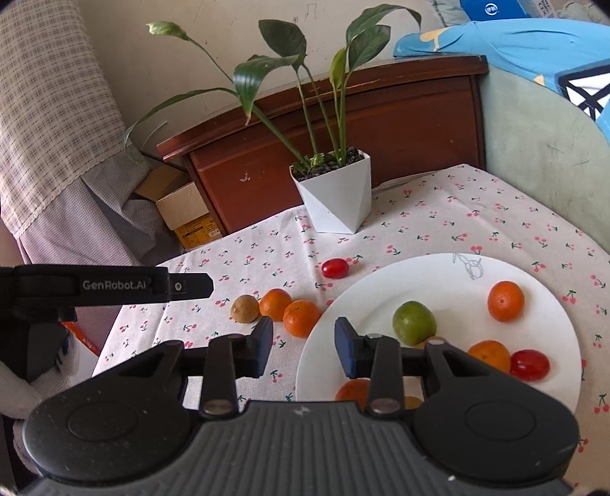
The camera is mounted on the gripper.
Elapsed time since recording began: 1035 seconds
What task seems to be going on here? Small fruits seem to be getting moved between the table and the plate.
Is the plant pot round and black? No, the pot is white with angular sides.
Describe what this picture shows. A black gripper reaches over a table with a cherry-patterned cloth, where small fruits lie on and beside a white plate near a potted plant.
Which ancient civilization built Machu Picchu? The Inca civilization built Machu Picchu.
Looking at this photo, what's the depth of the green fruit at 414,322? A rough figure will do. 17 cm.
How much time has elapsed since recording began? 1035 seconds
